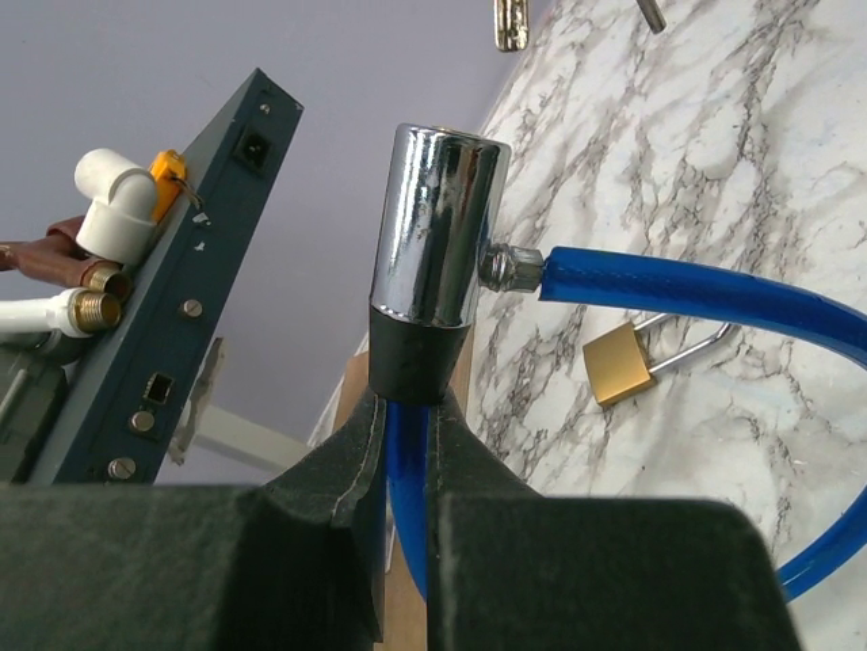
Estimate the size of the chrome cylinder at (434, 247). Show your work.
Actual size ≈ 3.9 cm
Edge pixels: (422, 324), (454, 130)
Apparent size = √((454 - 422)² + (324 - 130)²) = 197 px
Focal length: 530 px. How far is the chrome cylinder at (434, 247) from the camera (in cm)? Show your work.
Distance = focal length · actual size / apparent size = 530 · 3.9 / 197 = 10.5 cm
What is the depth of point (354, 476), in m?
0.085
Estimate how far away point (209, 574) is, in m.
0.036
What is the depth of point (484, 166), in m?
0.103
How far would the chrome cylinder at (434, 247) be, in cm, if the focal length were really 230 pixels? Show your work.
Distance = focal length · actual size / apparent size = 230 · 3.9 / 197 = 4.6 cm
